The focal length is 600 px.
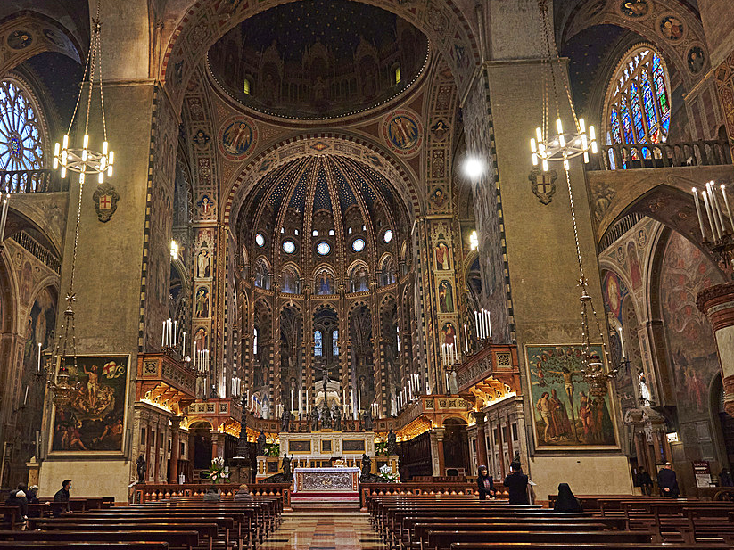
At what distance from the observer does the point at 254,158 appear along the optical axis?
25.5 m

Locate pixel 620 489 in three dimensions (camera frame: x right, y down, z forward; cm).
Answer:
(518, 440, 1239)

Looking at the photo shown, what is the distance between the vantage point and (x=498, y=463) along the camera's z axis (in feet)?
51.2

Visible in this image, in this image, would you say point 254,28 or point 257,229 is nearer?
point 254,28

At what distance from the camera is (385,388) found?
109 ft

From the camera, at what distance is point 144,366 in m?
13.3

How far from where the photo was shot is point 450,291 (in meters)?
23.4

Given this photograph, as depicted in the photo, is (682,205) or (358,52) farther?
(358,52)

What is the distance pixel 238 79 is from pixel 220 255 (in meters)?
8.00

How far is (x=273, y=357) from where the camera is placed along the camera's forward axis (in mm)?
32768

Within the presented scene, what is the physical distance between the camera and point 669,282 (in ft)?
67.1

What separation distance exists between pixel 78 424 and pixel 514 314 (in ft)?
32.3

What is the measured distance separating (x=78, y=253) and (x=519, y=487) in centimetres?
1129

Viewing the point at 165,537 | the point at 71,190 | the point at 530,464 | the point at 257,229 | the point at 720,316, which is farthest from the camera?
the point at 257,229

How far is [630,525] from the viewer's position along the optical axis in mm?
7561

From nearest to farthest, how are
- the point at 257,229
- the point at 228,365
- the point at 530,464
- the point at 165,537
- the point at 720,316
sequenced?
the point at 165,537 → the point at 720,316 → the point at 530,464 → the point at 228,365 → the point at 257,229

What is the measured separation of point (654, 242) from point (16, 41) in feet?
69.9

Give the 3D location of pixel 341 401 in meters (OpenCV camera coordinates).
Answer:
(-1.55, 7.56, 35.74)

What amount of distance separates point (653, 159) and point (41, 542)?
1608 cm

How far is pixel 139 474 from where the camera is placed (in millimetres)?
13098

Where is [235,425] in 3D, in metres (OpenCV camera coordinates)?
(-5.09, 5.81, 22.93)

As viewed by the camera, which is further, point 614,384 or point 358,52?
point 358,52

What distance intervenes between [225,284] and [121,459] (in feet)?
38.9
